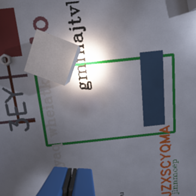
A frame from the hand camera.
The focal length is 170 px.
**Question:** How far away along the pointing direction is the nut from the gripper fingertips in millimeters? Answer in JSON.
**Answer:** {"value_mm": 80}

**Question:** how far should the hand go to the side and up or down to be in front of the nut
Use millimeters. Answer in JSON. Use signs: + is left and down.
**Answer:** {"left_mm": 78, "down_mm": -74}

**Question:** The block seen at x=52, y=58: how far in front of the fingers, along the direction the hand points in millimeters? Answer in JSON.
**Answer:** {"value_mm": 51}

**Question:** Looking at the image, does the block seen at x=52, y=58 sit to the right of the end effector? Answer in JSON.
**Answer:** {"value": false}

